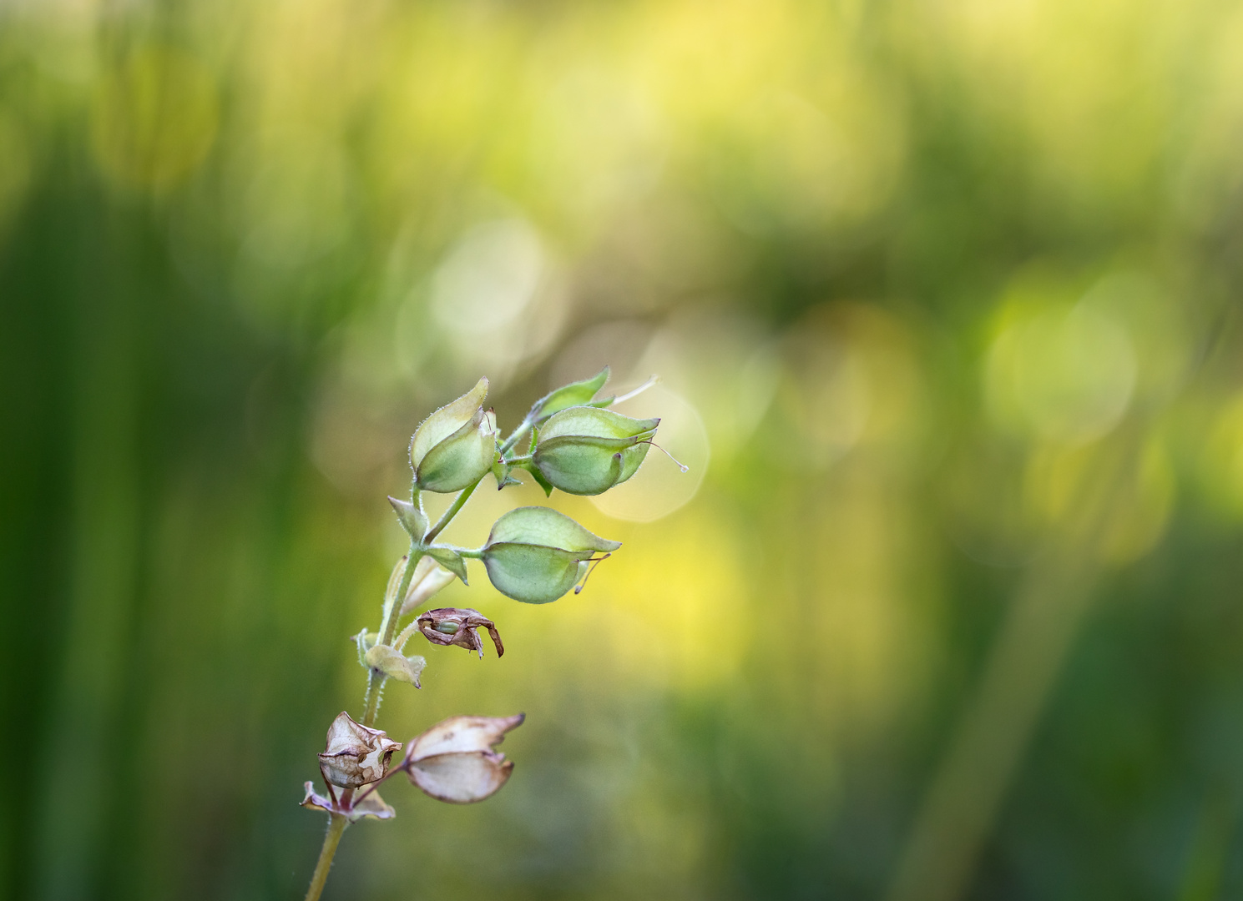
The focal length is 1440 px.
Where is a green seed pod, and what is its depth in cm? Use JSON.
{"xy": [538, 553], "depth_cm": 10.8}
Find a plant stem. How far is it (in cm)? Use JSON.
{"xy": [388, 636], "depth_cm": 10.5}
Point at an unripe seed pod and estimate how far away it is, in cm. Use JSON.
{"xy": [591, 449], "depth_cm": 10.6}
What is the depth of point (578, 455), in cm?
10.6
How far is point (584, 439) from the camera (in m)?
0.105
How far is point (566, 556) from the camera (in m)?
0.107
